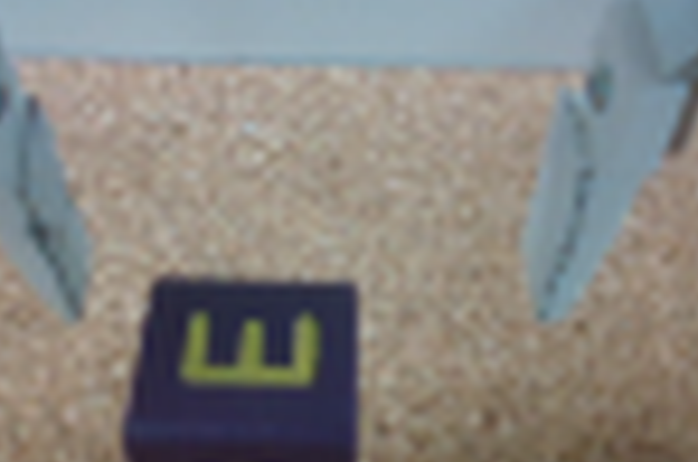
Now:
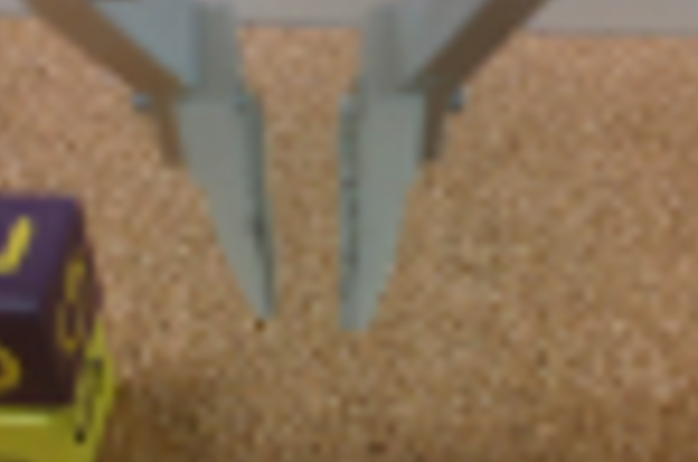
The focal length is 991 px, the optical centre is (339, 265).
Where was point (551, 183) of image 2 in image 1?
out of view
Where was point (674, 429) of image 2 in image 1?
out of view
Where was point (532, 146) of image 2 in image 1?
out of view
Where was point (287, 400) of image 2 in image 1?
out of view
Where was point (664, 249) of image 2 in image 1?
out of view
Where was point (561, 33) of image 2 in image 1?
out of view
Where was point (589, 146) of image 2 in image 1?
out of view
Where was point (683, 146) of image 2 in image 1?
out of view
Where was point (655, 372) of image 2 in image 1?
out of view
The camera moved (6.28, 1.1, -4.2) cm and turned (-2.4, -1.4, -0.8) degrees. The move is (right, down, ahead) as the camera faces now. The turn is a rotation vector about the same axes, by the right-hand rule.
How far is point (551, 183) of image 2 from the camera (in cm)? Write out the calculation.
In image 1: out of view, so can't triangulate
Depth by eye ≈ 31.9 cm
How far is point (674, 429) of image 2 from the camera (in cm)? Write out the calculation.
In image 1: out of view, so can't triangulate
Depth by eye ≈ 25.4 cm
